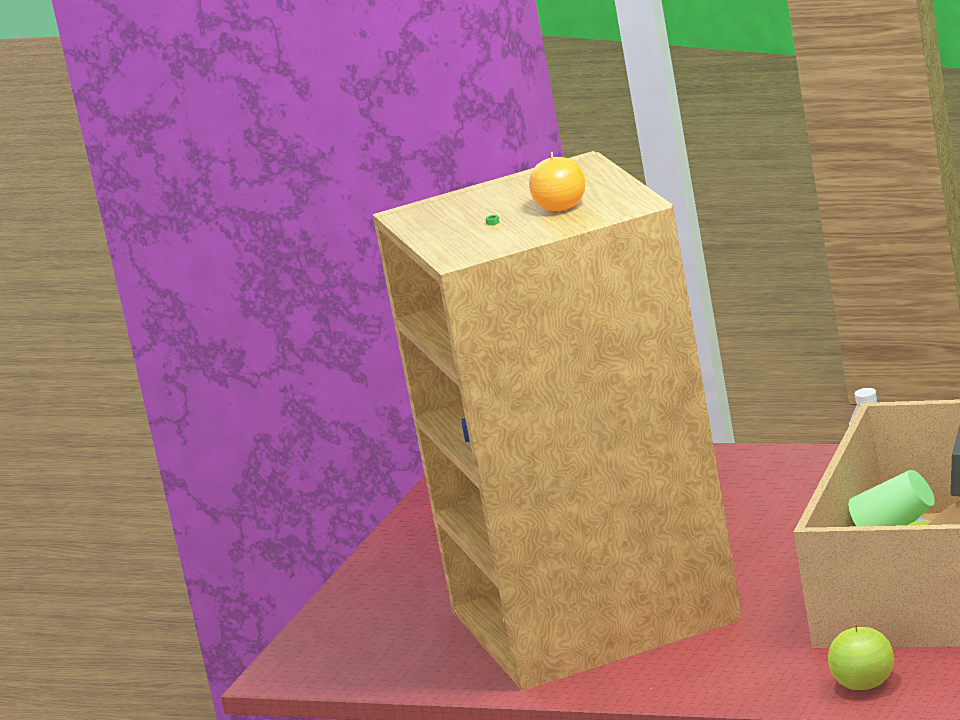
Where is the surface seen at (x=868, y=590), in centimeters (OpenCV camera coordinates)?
(50.3, 29.9, 482.6)

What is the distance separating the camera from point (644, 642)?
4.96m

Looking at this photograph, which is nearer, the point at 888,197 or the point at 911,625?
the point at 911,625

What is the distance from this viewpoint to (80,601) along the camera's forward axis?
7.07m

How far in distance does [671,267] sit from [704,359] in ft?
7.11

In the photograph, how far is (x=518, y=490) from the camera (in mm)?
4829

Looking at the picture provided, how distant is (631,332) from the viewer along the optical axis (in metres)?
4.81

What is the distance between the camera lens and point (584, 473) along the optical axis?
15.923ft

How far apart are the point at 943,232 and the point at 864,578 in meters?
2.31

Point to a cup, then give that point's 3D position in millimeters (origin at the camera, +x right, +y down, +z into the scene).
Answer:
[893,502], at (554, 191, 4990)

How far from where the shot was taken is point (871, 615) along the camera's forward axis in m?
4.84

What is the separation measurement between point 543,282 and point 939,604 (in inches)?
25.98

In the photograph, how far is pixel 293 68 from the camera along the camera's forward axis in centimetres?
577.1

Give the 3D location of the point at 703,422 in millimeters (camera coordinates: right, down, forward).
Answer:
(293, 82, 4889)

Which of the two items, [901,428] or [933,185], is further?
[933,185]

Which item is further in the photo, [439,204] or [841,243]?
[841,243]

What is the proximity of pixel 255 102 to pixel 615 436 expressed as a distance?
1.22 meters

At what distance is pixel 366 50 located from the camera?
5.71 metres
